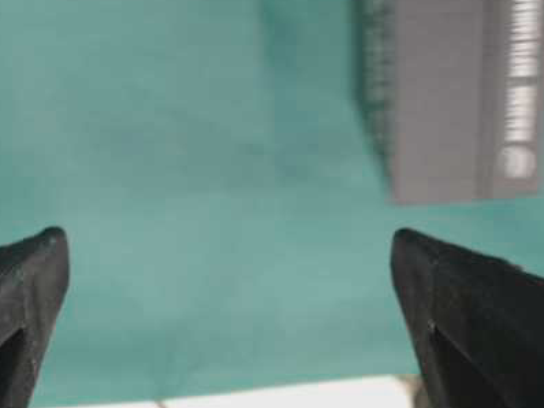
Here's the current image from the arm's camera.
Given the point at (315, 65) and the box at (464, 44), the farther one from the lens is the point at (315, 65).
